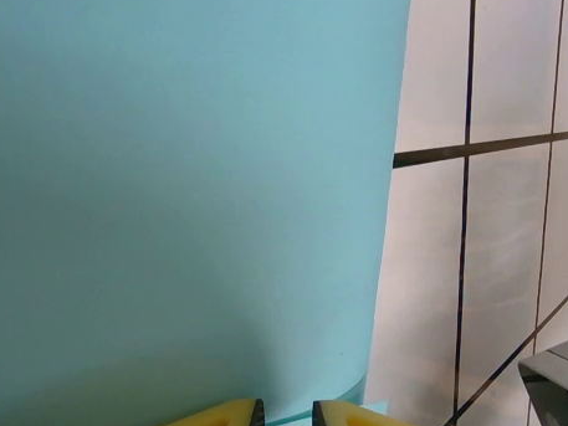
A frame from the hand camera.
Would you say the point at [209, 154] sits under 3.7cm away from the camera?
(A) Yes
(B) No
B
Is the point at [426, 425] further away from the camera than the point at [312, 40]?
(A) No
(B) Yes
B
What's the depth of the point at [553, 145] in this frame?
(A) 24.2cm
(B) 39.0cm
A
